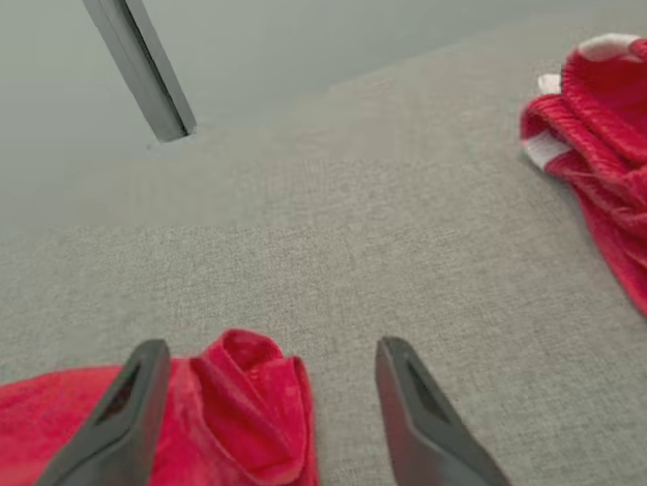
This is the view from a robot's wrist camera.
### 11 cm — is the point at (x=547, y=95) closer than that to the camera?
nope

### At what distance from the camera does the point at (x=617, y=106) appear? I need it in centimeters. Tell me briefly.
The estimated depth of the point at (x=617, y=106) from the camera is 20.9 cm.

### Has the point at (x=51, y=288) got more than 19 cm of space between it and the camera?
yep

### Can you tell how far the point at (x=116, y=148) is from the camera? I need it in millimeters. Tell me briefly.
The depth of the point at (x=116, y=148) is 726 mm.

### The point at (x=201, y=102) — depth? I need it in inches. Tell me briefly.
The z-distance from the camera to the point at (x=201, y=102) is 27.9 in.

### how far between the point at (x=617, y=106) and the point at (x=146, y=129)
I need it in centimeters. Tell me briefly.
Straight-line distance, the point at (x=617, y=106) to the point at (x=146, y=129): 63.4 cm.

